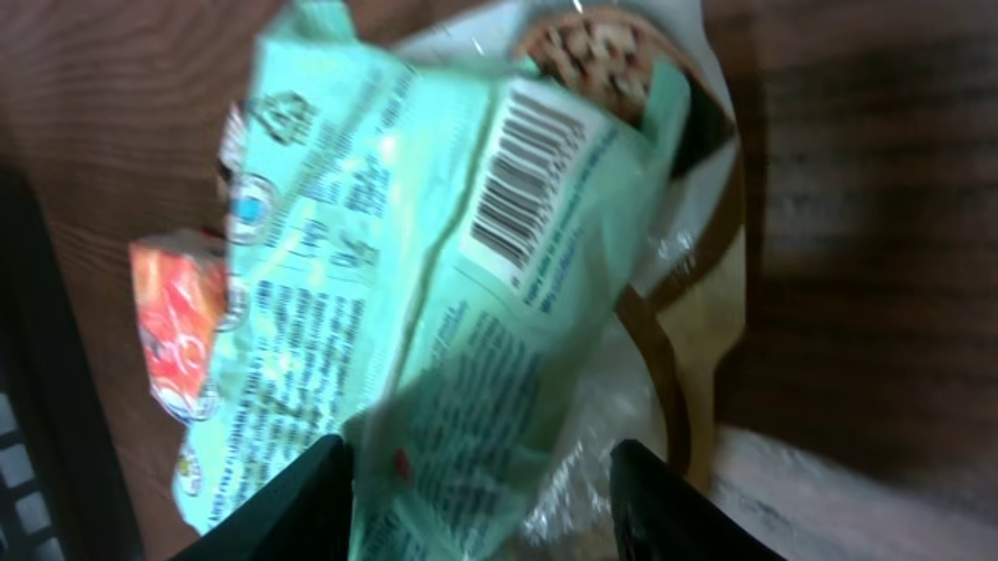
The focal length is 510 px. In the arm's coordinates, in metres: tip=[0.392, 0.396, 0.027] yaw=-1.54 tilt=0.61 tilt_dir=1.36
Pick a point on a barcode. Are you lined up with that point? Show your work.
Barcode: at (538, 134)
Spot straight below the gripper: (493, 464)
Gap right in the image: about 0.009 m
Gap up in the image: about 0.060 m
Image right, in the arm's axes = (cos(yaw), sin(yaw)) = (cos(-1.54), sin(-1.54)) = (0.031, -1.000)
Image up, in the arm's axes = (-sin(yaw), cos(yaw)) = (1.000, 0.031)
Move = gap right * image right + gap up * image up = 0.009 * (0.031, -1.000) + 0.060 * (1.000, 0.031) = (0.060, -0.007) m
Target = tip + move = (0.392, 0.396) + (0.060, -0.007) = (0.452, 0.389) m
Distance to move = sqrt(0.060^2 + (-0.007)^2) = 0.060 m
Lined up (within 0.02 m)? 0.060 >= 0.02, so no
